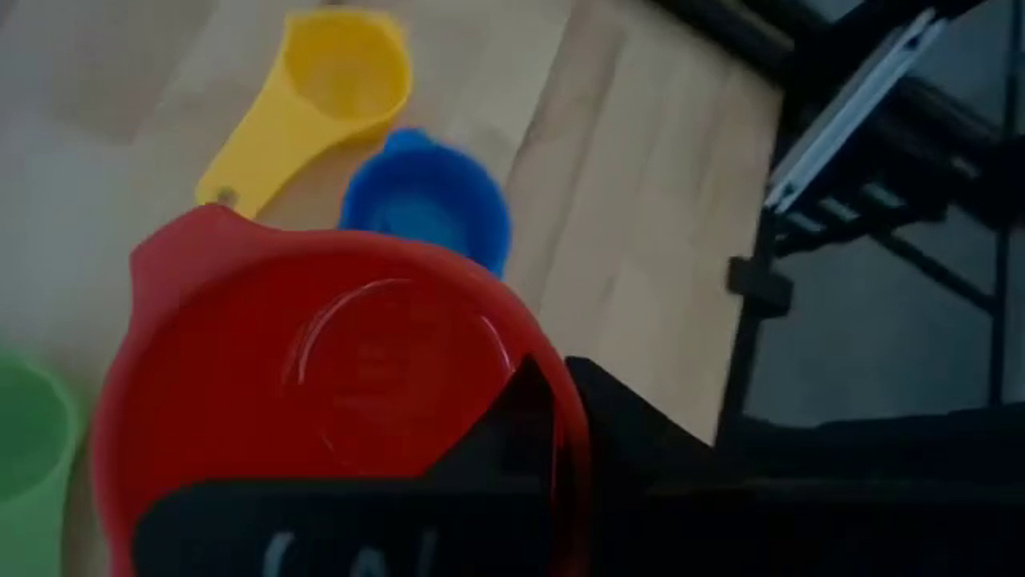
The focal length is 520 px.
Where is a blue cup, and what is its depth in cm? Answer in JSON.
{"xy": [422, 194], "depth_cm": 28.0}
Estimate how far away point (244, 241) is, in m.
0.08
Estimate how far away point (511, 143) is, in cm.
33.5
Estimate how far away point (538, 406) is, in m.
0.08
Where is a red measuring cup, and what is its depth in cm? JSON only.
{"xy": [325, 345], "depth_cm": 12.1}
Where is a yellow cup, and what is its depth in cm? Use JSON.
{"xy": [332, 96], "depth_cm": 27.5}
